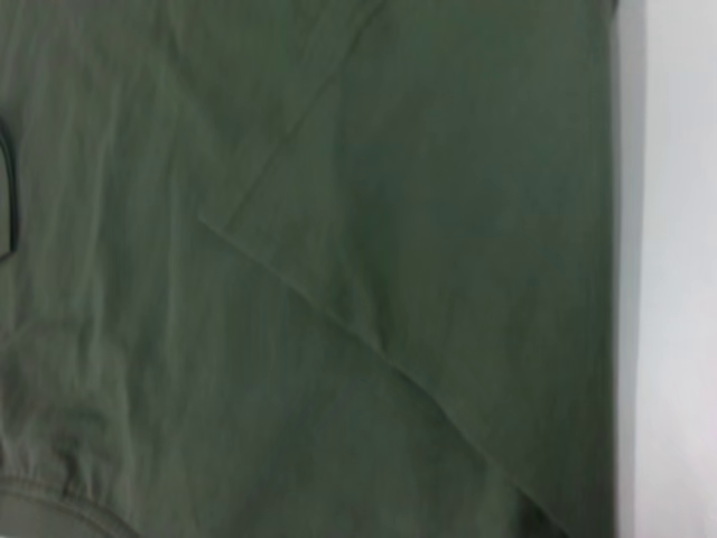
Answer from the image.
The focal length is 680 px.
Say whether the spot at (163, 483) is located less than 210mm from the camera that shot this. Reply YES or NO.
NO
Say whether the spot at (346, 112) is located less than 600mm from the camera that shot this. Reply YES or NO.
YES
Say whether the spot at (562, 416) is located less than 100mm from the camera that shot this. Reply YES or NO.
NO
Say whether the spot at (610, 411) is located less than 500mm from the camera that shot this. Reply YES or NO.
YES
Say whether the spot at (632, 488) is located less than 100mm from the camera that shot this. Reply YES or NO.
NO
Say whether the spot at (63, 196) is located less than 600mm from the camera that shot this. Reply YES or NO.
YES
